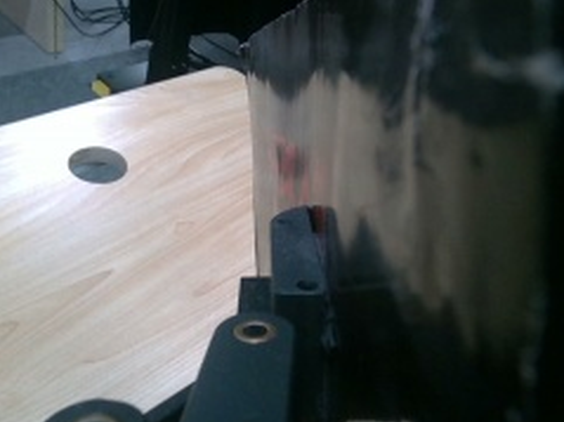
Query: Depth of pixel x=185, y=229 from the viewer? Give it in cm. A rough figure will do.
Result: 42 cm
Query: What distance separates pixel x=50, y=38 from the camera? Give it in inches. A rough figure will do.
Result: 63 in
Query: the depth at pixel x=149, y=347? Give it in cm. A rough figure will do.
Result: 33 cm
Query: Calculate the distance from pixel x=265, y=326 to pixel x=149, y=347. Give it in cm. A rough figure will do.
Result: 28 cm
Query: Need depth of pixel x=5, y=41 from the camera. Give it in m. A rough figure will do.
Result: 1.59 m
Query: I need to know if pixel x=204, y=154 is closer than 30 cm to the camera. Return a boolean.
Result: false
